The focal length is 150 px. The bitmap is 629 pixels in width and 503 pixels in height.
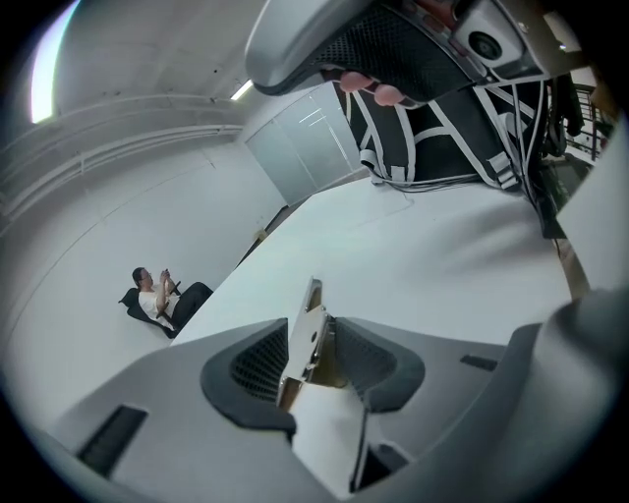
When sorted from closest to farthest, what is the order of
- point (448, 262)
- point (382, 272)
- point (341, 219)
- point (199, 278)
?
point (448, 262) → point (382, 272) → point (341, 219) → point (199, 278)

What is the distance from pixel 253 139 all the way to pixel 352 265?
481.3cm

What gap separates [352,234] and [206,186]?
3.455 metres

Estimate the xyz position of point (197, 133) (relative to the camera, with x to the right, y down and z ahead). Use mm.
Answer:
(-2371, -2371, 2047)

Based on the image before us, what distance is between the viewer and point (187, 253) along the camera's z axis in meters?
1.938

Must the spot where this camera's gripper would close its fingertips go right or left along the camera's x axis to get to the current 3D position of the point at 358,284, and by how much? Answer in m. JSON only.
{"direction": "right", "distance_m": 0.041}

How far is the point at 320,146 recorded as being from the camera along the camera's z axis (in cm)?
325.8

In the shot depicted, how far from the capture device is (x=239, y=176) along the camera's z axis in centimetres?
332.3

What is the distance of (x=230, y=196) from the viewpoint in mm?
2976

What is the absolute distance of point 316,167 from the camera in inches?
142.23

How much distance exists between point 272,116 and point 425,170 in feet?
14.570

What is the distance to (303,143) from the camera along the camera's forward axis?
3.298 m

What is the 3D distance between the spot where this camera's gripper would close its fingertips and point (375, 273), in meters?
0.082

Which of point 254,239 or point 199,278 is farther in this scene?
point 254,239

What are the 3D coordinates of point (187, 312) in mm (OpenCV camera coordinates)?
(-1457, 721, 1317)

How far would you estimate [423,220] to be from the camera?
0.171 meters

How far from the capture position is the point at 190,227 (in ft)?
6.818

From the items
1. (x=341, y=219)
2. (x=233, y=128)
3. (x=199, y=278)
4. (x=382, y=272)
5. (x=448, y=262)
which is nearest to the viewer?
(x=448, y=262)

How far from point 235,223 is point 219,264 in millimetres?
995

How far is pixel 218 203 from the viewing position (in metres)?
2.681

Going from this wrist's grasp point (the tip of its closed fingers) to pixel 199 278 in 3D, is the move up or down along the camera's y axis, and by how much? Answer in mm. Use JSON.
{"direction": "down", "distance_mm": 403}

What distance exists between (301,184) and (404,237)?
4.300 meters

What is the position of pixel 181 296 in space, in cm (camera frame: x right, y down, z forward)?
(-166.8, 57.9, 144.7)

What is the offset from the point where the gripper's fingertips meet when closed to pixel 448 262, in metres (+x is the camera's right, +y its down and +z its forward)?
(0.121, -0.041, 0.004)

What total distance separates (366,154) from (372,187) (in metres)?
0.114

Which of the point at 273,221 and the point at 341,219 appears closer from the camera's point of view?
the point at 341,219

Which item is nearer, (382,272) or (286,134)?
(382,272)
